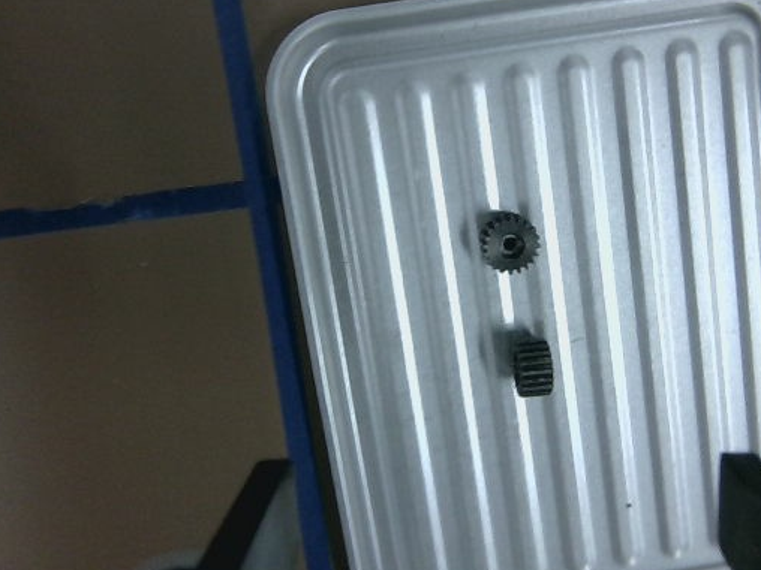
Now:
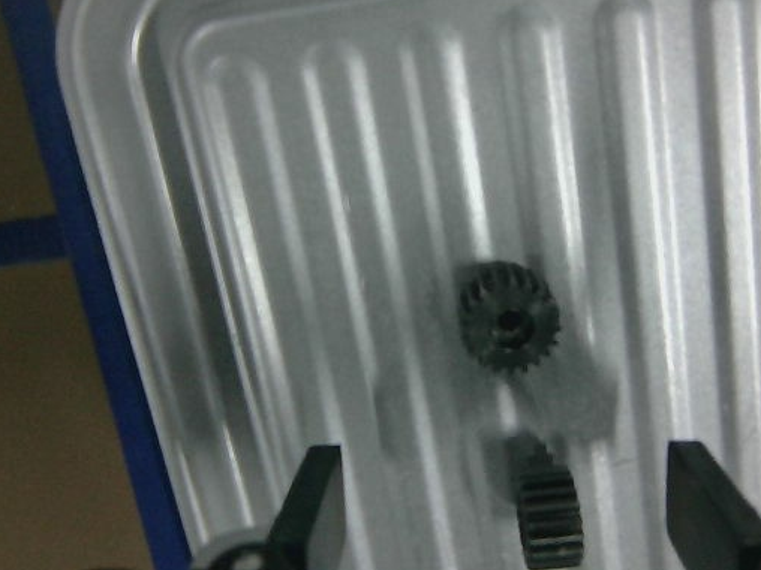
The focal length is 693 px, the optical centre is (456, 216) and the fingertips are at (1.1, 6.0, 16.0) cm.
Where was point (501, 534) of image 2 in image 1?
[502, 387]
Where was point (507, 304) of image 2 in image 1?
[509, 231]
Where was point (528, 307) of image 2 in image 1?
[521, 234]
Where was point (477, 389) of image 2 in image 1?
[489, 291]
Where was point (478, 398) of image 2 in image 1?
[490, 297]
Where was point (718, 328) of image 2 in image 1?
[632, 253]
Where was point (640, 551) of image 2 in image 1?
[588, 399]
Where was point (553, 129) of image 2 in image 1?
[534, 133]
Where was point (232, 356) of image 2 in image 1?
[344, 270]
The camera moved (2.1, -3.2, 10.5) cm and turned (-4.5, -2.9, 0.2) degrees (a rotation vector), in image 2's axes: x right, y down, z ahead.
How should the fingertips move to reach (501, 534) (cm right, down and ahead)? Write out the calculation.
Match in image 1: (502, 387)
Lens distortion: small
Without the rotation = (502, 387) rotated by (4.5, 2.9, -0.2) degrees = (537, 331)
Disparity in y = 331 - 534 = -203 px
Pixels from centre = 331 - 216 = 115 px
Depth = (focal length · move down - pixels from centre · move ahead) / disparity = (693 · (-3.2) - 115 · 10.5) / (-203) = (-2217.6 - 1207.5) / (-203) = -3425.1 / (-203) = 16.9 cm
Right of the camera = (x - centre x) · depth / focal length = (501 - 456) · 16.9 / 693 = 1.1 cm
Down from the camera = (y - centre y) · depth / focal length = (534 - 216) · 16.9 / 693 = 7.8 cm
Offset = (right, down, depth) - fingertips = (1.1, 7.8, 16.9) - (1.1, 6.0, 16.0) = (0.0, 1.8, 0.9) cm
Would closing now pinch that exact spot? no
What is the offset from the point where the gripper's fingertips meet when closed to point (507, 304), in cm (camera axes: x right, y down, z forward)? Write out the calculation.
Match in image 1: (509, 231)
Lens distortion: small
Without the rotation = (509, 231) rotated by (4.5, 2.9, -0.2) degrees = (545, 176)
Disparity in y = 176 - 304 = -128 px
Pixels from centre = 176 - 216 = -40 px
Depth = (focal length · move down - pixels from centre · move ahead) / disparity = (693 · (-3.2) - (-40) · 10.5) / (-128) = (-2217.6 - (-420)) / (-128) = -1797.6 / (-128) = 14.0 cm
Right of the camera = (x - centre x) · depth / focal length = (507 - 456) · 14.0 / 693 = 1.0 cm
Down from the camera = (y - centre y) · depth / focal length = (304 - 216) · 14.0 / 693 = 1.8 cm
Offset = (right, down, depth) - fingertips = (1.0, 1.8, 14.0) - (1.1, 6.0, 16.0) = (-0.1, -4.2, -2.0) cm
Would closing now pinch that exact spot? no
